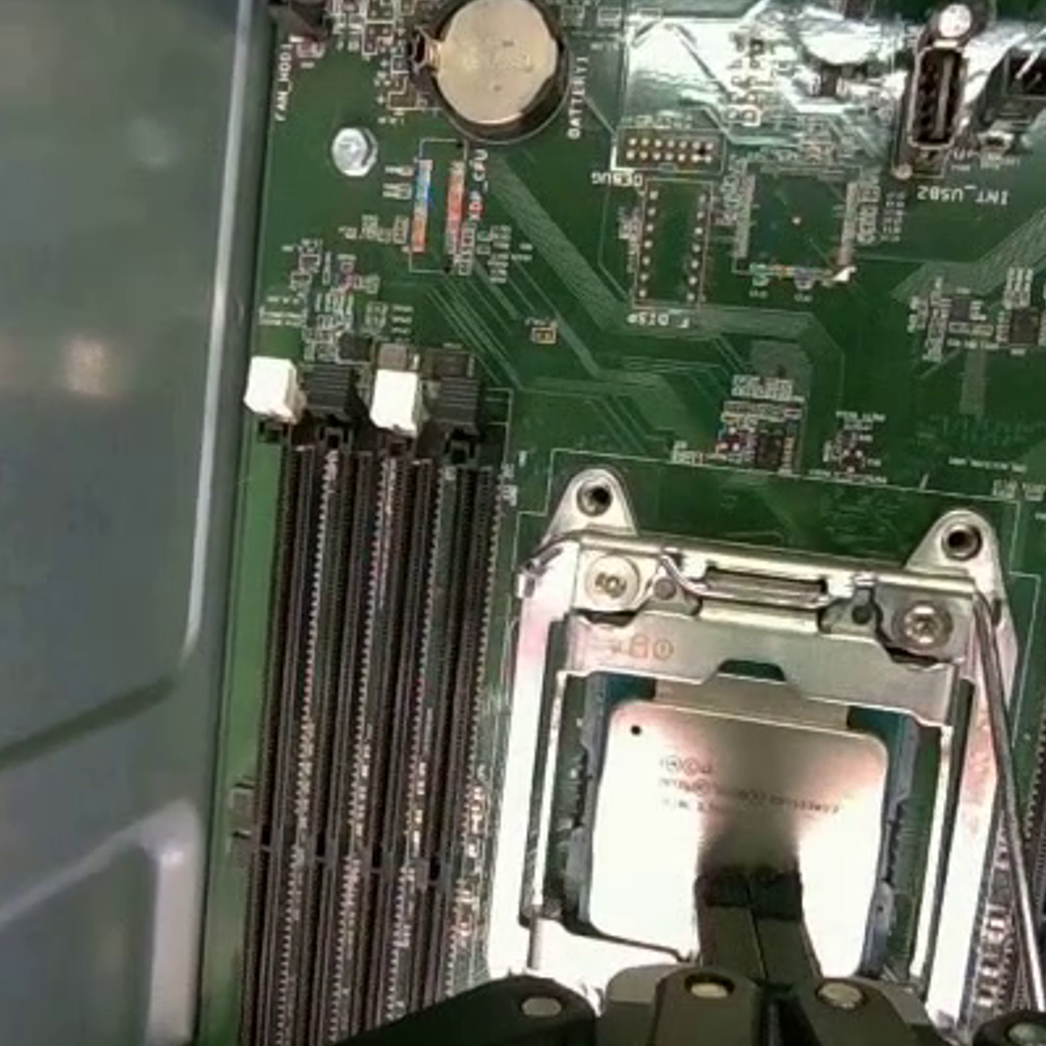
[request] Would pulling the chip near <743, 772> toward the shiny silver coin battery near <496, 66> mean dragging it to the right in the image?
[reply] no
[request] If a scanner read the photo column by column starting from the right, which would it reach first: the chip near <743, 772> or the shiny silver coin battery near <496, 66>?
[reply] the chip
